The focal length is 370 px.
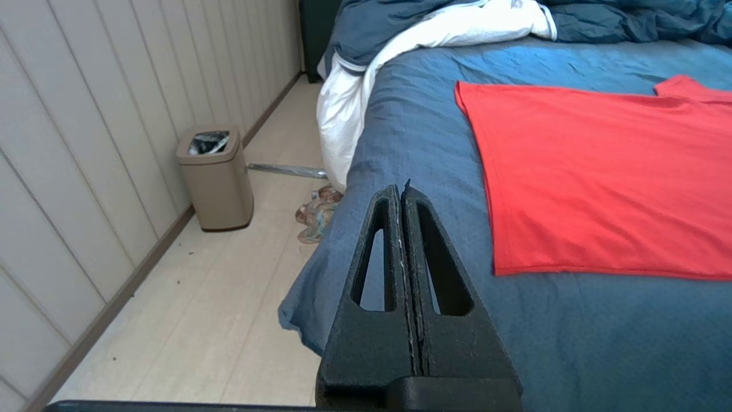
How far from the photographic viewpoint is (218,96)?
53.77 inches

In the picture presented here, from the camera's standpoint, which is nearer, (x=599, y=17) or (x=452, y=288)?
(x=452, y=288)

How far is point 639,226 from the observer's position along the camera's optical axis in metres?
0.41

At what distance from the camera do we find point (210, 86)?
1311 millimetres

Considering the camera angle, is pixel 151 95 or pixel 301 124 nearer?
pixel 151 95

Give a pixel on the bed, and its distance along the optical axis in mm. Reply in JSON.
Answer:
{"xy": [412, 149], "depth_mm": 524}

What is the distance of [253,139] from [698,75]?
4.896 ft

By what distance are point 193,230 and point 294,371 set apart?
612 mm

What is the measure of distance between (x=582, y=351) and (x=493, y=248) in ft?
0.41

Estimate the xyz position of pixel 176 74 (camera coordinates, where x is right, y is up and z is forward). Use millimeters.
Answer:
(-575, 419, 1132)

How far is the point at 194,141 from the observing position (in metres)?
1.15

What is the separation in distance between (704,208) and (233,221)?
1126mm

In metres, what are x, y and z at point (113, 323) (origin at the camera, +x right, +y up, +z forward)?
(-0.640, -0.284, 0.941)

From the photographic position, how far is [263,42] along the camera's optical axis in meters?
1.68

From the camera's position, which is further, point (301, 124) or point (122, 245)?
point (301, 124)

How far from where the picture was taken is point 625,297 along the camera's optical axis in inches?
14.31

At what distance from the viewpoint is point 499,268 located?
1.264 feet

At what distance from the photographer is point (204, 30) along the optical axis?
48.92 inches
